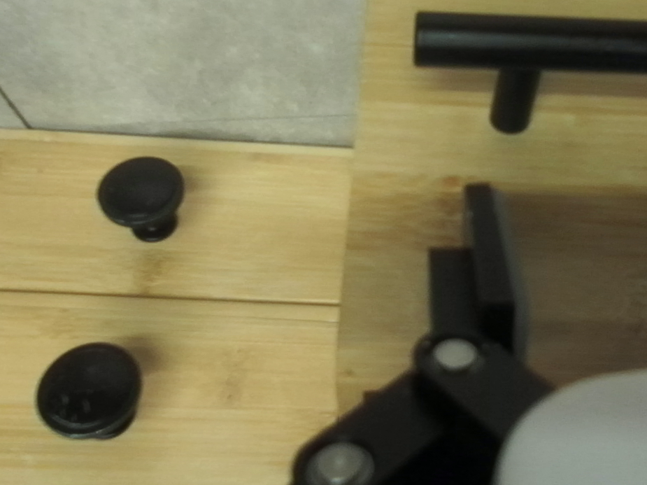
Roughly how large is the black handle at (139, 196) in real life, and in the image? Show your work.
Real span ≈ 3.0 cm
Edge pixels: (99, 188), (179, 205)
Span in the image = √((179 − 99)² + (205 − 188)²) = 82 px
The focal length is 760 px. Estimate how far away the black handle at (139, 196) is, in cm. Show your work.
Depth = focal length × real span ÷ span in the image = 760 × 3.0 ÷ 82 = 27.8 cm
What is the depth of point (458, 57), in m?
0.163
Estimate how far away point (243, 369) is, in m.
0.259
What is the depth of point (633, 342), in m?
0.149
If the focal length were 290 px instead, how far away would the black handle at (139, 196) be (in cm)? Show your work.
Depth = focal length × real span ÷ span in the image = 290 × 3.0 ÷ 82 = 10.6 cm
